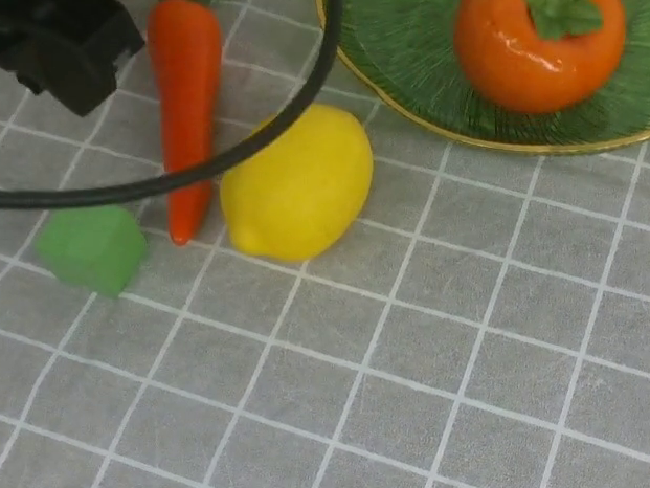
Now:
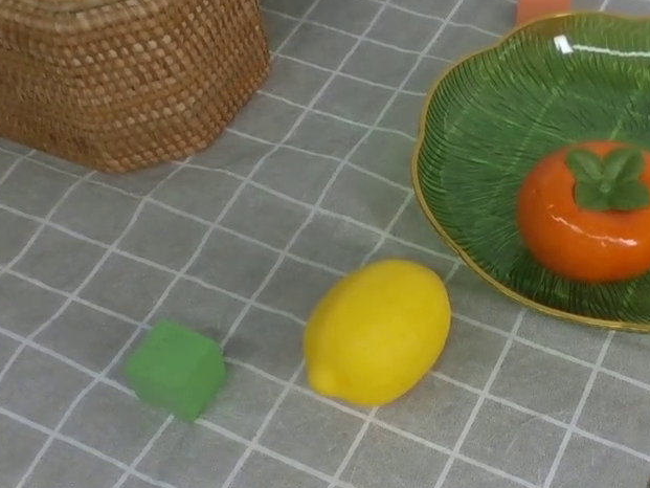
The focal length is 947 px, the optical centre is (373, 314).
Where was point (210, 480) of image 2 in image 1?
[143, 353]
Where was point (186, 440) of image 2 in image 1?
[113, 316]
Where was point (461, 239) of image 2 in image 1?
[377, 77]
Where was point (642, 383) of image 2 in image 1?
[575, 207]
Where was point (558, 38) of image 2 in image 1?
out of view
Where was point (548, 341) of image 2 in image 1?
[477, 174]
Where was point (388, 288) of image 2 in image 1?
[302, 134]
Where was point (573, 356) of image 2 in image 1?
[503, 187]
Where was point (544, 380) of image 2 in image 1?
[476, 215]
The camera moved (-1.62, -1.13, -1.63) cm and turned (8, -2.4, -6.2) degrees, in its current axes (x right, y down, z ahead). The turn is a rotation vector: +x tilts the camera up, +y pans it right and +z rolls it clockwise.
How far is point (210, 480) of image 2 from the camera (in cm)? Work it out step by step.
Match in image 1: (143, 353)
Lens distortion: small
Without the rotation = (143, 353) rotated by (-8, 2.4, 6.2) degrees = (172, 463)
Shift in x = 172 - 210 = -38 px
Pixels from centre = 172 - 373 = -201 px
Depth = (focal length * move right - pixels from centre * move ahead) / shift = (947 * (-1.62) - (-201) * (-1.63)) / (-38) = (-1534.14 - 327.63) / (-38) = -1861.77 / (-38) = 49.0 cm
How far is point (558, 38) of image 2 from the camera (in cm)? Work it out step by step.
Match in image 1: out of view, so can't triangulate
Estimated depth ~ 61.8 cm
